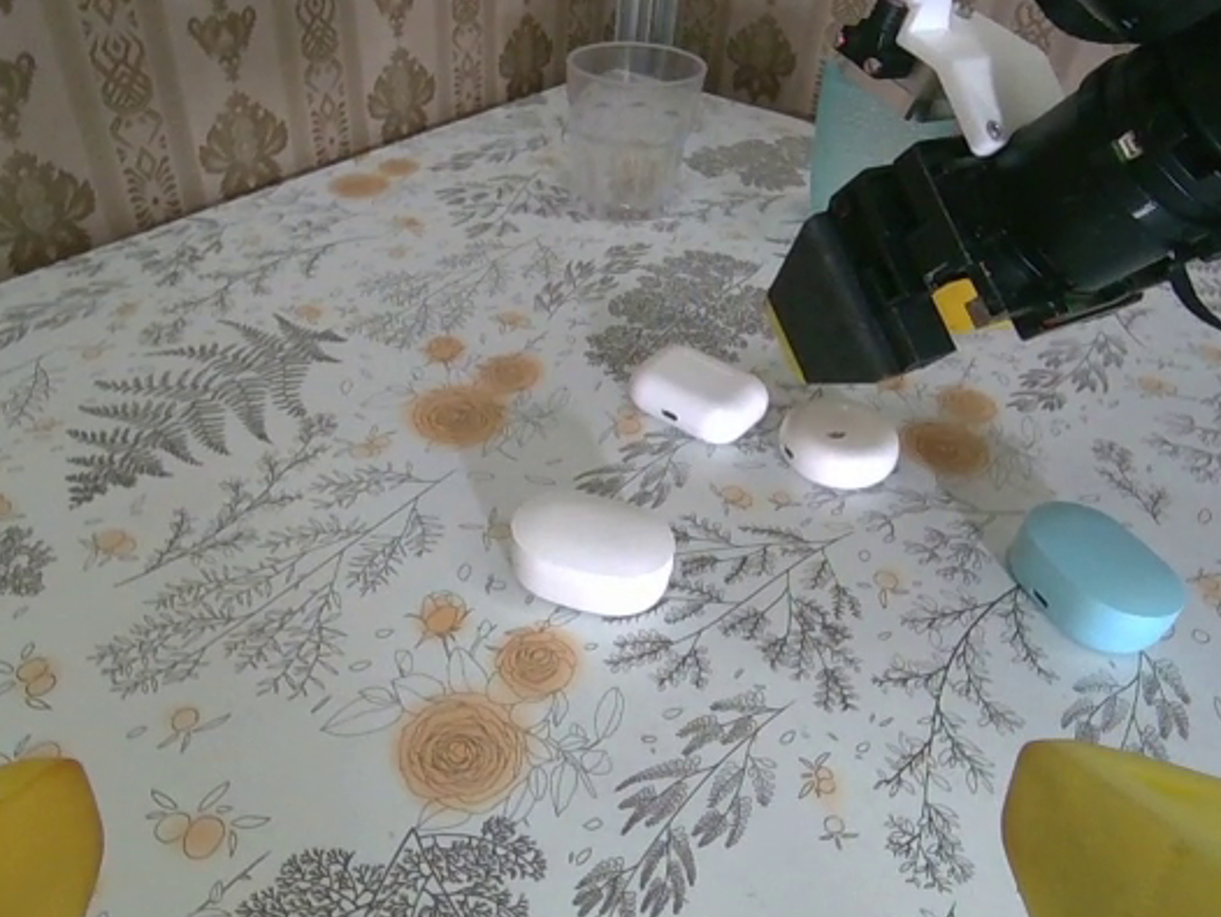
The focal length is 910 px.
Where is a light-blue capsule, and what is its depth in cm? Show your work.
Location: (1096, 576)
Edge pixels: (1052, 624), (1133, 534)
Size in the image = √((1133 − 1052)² + (624 − 534)²) = 121 px
Physical size ≈ 4.5 cm
Depth = focal length × physical size / size in the image = 910 × 4.5 / 121 = 33.8 cm
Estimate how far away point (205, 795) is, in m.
0.27
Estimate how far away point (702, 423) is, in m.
0.39
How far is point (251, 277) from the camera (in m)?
0.51
